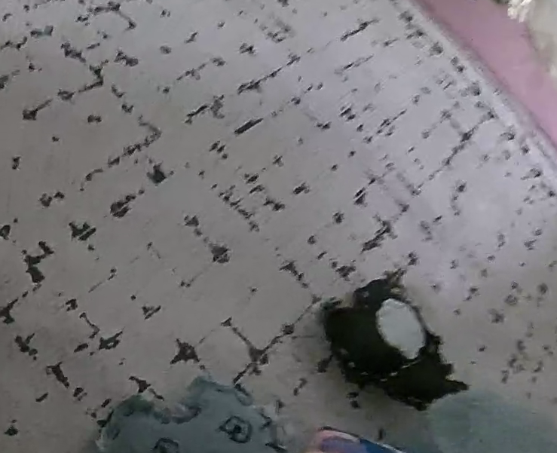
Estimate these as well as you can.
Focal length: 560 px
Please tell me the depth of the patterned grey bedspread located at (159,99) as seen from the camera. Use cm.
25.3 cm
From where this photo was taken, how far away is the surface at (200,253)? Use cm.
22.1 cm
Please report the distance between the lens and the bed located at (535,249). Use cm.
35.1 cm
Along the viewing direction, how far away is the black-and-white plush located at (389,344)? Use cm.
21.9 cm
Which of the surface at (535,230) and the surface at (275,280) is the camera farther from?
the surface at (535,230)
